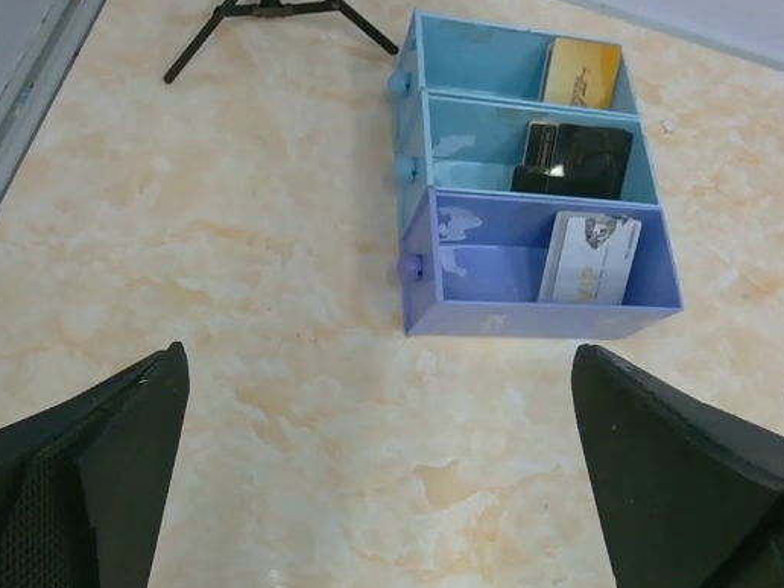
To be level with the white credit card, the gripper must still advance 224 mm.
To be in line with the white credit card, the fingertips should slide 144 mm to the right.
